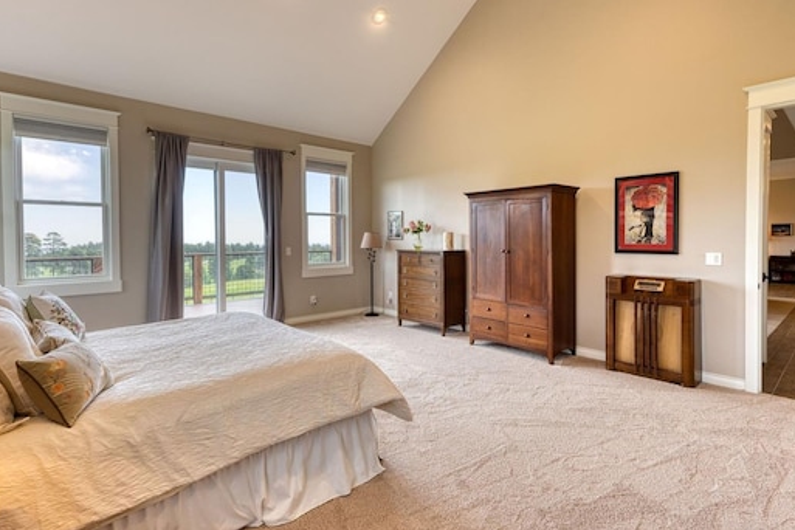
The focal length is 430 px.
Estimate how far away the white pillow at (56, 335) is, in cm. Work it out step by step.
Opposite edges: (34, 339), (80, 339)
Actual size: about 22.4 cm
Size in pixels = 80 - 34 = 46 px
Depth = focal length * actual size / size in pixels = 430 * 22.4 / 46 = 209.4 cm
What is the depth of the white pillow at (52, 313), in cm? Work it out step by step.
Opposite edges: (25, 301), (85, 324)
Actual size: about 38.1 cm
Size in pixels = sqrt((85 - 25)^2 + (324 - 301)^2) = 64 px
Depth = focal length * actual size / size in pixels = 430 * 38.1 / 64 = 256.0 cm
